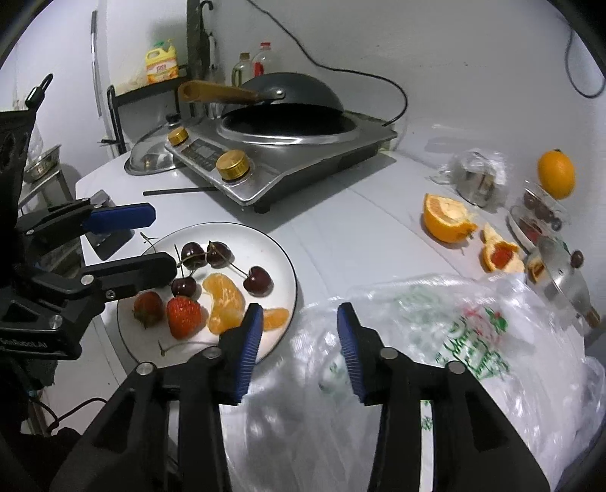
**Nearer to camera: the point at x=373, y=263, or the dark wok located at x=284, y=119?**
the point at x=373, y=263

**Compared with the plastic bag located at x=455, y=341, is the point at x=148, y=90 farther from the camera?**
yes

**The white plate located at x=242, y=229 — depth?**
26.1 centimeters

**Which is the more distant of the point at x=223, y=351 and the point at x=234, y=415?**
the point at x=234, y=415

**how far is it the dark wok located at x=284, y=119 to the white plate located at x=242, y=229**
25.9 centimeters

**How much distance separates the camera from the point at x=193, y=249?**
23.8 centimeters

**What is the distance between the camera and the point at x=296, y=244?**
29.4 centimeters

